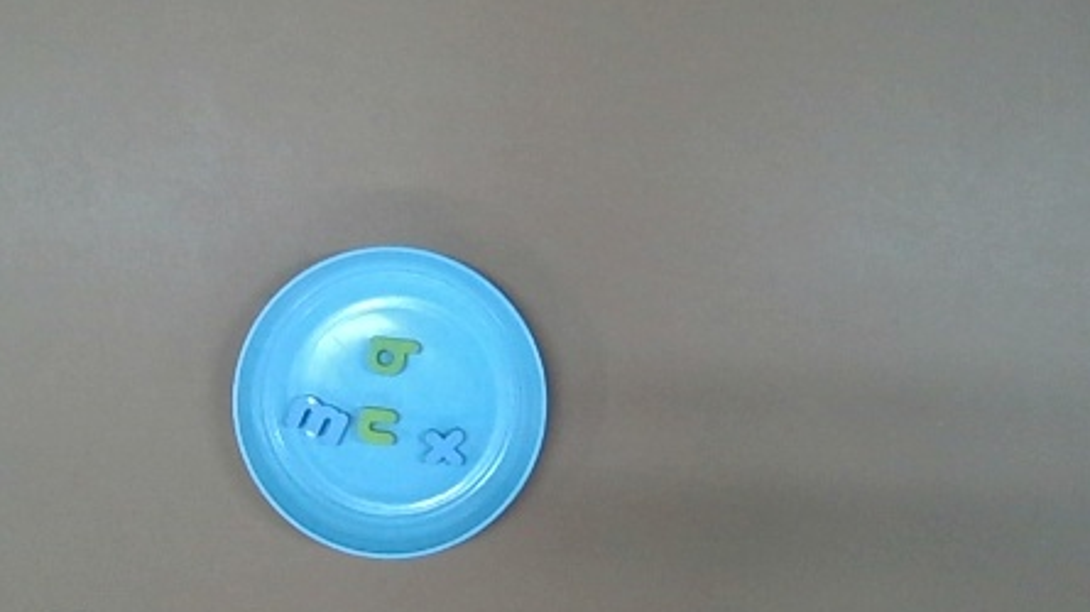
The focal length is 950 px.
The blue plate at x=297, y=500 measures 20 cm across.
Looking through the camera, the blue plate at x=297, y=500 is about 62 cm away.
